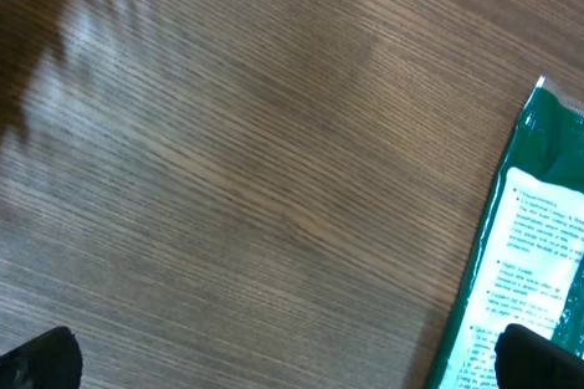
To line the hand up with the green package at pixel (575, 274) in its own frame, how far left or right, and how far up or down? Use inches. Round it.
You'd move 6 in to the right and 2 in down.
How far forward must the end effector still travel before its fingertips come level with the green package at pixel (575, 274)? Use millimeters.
96 mm forward.
